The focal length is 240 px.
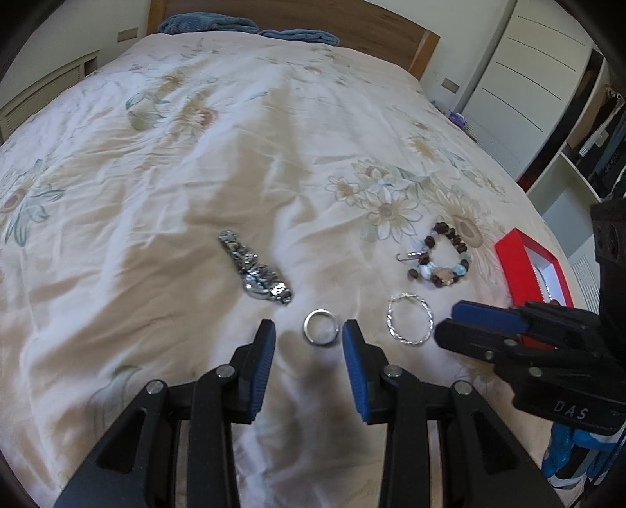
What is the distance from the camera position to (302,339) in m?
0.131

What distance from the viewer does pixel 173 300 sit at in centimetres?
11.4

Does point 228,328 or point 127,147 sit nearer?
point 228,328

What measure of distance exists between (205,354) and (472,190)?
412mm

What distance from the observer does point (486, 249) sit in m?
0.228

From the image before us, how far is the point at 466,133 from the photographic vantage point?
4.269 ft

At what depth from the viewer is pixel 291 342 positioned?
0.129 m

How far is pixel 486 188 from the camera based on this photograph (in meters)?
0.354

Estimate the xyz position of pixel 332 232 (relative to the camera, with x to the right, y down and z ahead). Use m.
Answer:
(0.017, -0.023, 0.180)

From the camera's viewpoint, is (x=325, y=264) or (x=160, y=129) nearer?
(x=325, y=264)

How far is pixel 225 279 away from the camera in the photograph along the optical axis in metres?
0.138

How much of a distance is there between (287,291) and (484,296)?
19.1 cm

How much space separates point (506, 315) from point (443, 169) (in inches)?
11.41

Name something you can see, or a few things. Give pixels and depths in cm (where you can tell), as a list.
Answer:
- silver ring (321, 327)
- wooden headboard (352, 23)
- silver watch (256, 271): 14.6 cm
- floral bedspread (195, 187): 13.8 cm

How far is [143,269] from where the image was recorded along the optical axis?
104 millimetres

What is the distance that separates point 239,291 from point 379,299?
9.3 cm

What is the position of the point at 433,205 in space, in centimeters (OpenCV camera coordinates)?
(13.8, -6.4, 23.8)

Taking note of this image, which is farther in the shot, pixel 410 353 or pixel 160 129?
pixel 160 129
